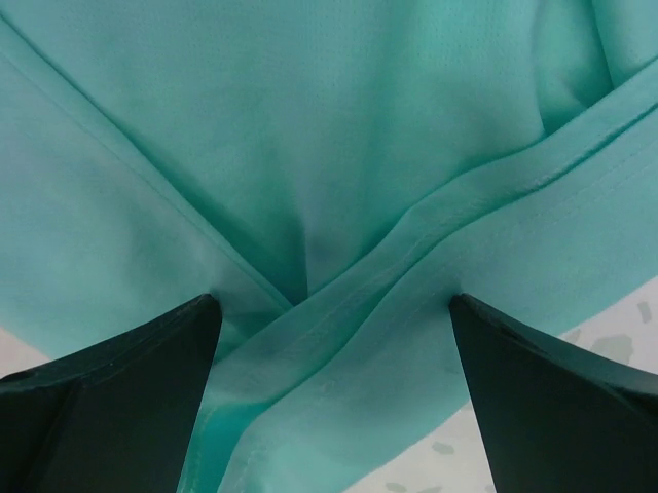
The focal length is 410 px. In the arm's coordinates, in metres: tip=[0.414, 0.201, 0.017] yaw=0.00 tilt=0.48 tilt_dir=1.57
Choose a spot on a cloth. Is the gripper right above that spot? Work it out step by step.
Cloth: pixel (334, 166)
Where the gripper would land: (333, 301)
Offset right in the picture ≈ 0.000 m
Offset up in the picture ≈ 0.050 m
Picture right, in the arm's axes = (cos(yaw), sin(yaw)) = (cos(0.00), sin(0.00)) = (1.000, 0.000)
Picture up, in the arm's axes = (-sin(yaw), cos(yaw)) = (0.000, 1.000)
Move = offset right × picture right + offset up × picture up = 0.000 × (1.000, 0.000) + 0.050 × (0.000, 1.000) = (0.000, 0.050) m
Goal = tip + move = (0.414, 0.201) + (0.000, 0.050) = (0.414, 0.251) m
Distance to move = √(0.000² + 0.050²) = 0.050 m
Lined up (within 0.02 m)? 0.050 ≥ 0.02, so no
